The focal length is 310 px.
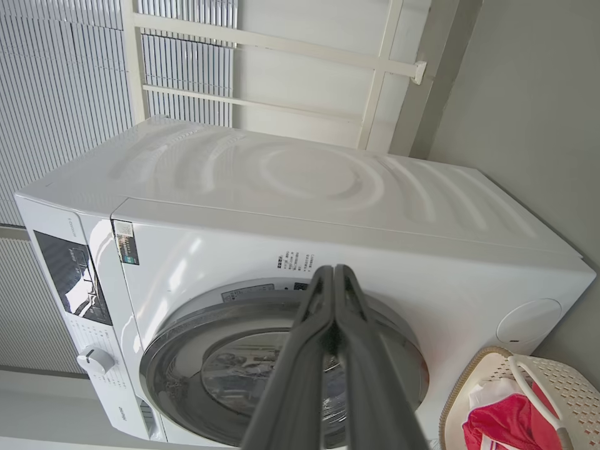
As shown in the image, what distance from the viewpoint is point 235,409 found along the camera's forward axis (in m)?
0.62

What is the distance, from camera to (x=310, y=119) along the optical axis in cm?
122.9

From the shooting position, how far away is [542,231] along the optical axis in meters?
0.48

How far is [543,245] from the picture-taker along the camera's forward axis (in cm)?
44.3

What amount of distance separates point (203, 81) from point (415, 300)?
1.07m

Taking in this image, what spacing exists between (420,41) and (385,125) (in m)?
0.32

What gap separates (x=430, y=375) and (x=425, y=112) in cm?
94.2

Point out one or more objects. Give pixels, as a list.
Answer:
- slatted wall [19, 94]

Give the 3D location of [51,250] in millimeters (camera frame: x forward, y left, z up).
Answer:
(438, 339, -36)

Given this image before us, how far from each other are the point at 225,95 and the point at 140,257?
90.5 cm

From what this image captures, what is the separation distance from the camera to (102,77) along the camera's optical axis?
1.16 metres

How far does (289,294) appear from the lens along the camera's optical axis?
425 millimetres

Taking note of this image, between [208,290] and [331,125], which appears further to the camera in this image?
[331,125]

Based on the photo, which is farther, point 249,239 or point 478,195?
point 478,195

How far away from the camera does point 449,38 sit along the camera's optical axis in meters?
0.99

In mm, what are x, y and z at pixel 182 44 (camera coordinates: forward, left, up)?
(1073, 403, 625)

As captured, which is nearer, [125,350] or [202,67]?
[125,350]

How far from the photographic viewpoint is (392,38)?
3.399 feet
